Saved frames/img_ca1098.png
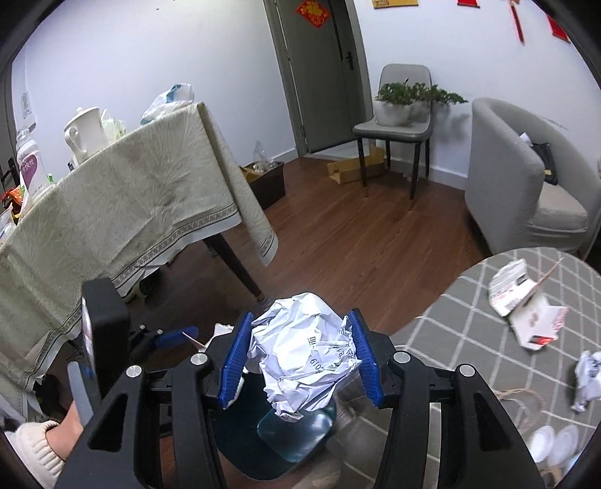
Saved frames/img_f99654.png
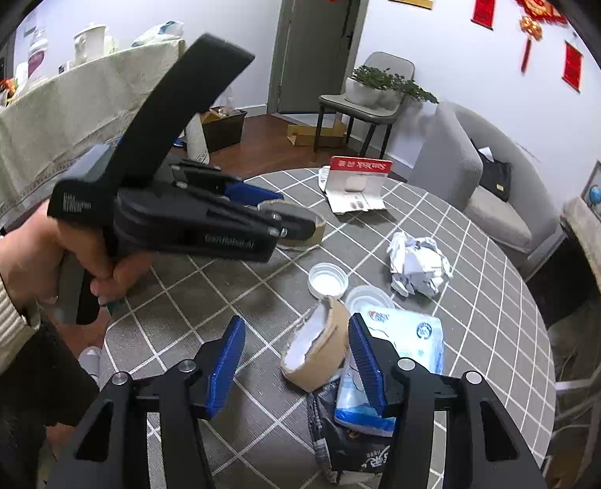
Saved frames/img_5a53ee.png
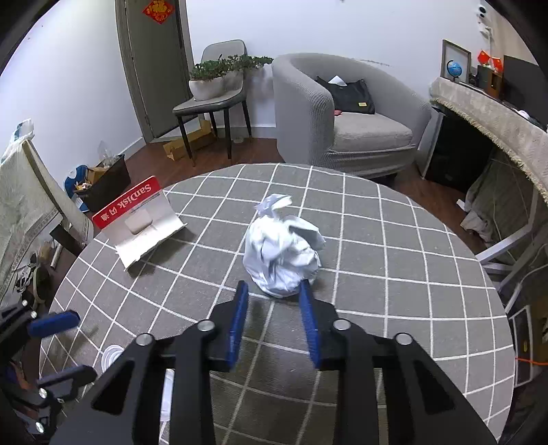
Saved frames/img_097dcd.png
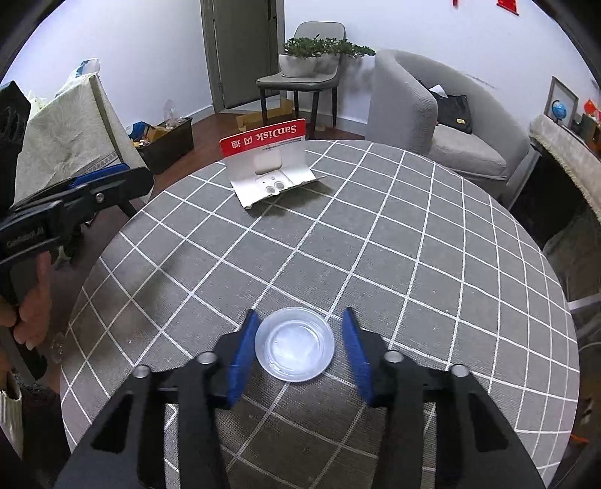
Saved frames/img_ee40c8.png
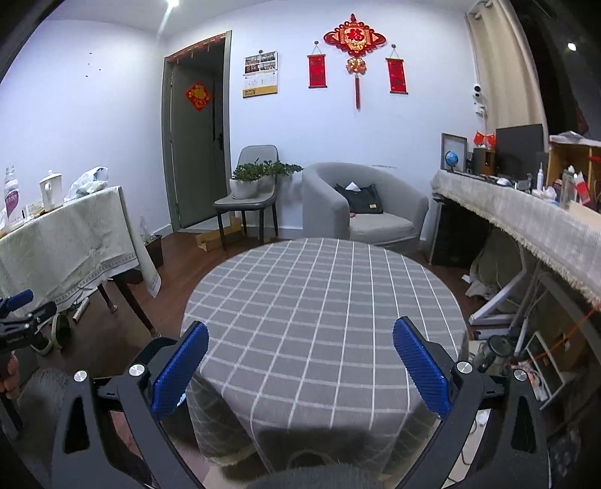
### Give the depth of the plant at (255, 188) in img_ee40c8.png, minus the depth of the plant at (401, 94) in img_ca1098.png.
810 mm

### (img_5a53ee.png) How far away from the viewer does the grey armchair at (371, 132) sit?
about 740 mm

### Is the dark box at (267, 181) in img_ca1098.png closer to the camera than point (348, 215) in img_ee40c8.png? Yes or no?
no

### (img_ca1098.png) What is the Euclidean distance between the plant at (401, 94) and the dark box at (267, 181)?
about 949 mm

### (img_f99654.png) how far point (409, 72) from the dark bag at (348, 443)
about 1711 mm

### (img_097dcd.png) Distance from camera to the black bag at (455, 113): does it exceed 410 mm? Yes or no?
yes

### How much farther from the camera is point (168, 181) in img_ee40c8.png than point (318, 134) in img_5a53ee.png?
1506 mm

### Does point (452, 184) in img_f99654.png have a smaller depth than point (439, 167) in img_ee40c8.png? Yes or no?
yes

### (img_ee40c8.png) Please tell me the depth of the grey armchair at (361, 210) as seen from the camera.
about 1502 mm

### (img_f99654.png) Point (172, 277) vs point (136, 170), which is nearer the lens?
point (136, 170)

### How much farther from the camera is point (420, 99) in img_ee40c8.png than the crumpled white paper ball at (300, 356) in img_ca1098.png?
1223 mm

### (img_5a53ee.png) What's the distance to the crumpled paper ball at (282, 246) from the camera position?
about 113 mm

